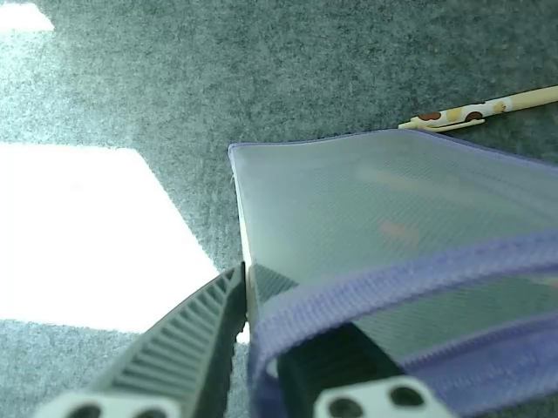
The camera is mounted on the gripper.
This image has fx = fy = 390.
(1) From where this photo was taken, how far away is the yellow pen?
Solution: 27.6 cm.
